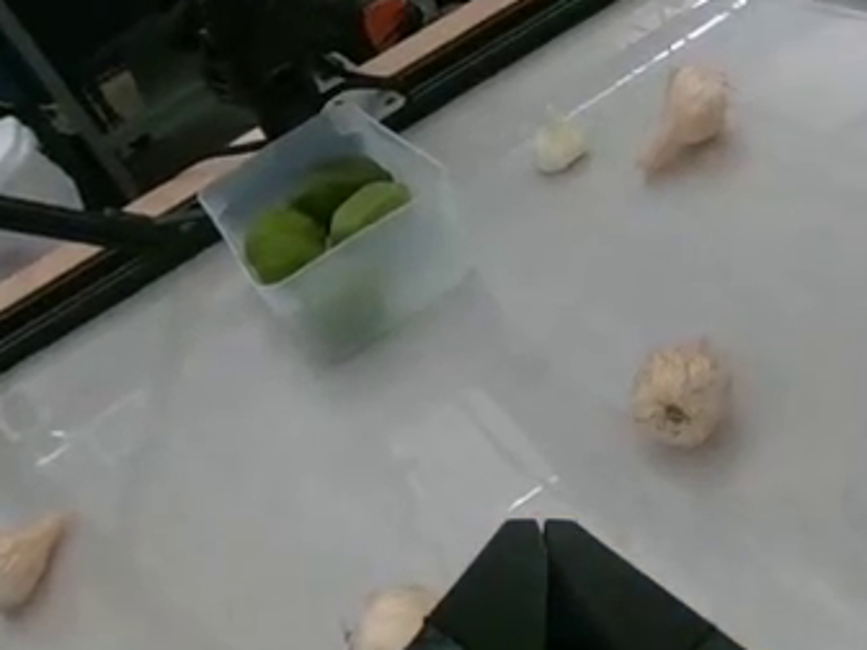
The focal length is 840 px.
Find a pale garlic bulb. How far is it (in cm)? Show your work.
Pixel: (697, 91)
Endpoints: (676, 159), (709, 70)
Apparent size = √((709 − 676)² + (159 − 70)²) = 95 px
Real size ≈ 5.3 cm
Depth = focal length × real size ÷ apparent size = 840 × 5.3 ÷ 95 = 46.9 cm
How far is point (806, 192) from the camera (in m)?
0.445
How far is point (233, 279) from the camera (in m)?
0.605
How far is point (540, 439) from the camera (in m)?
0.391
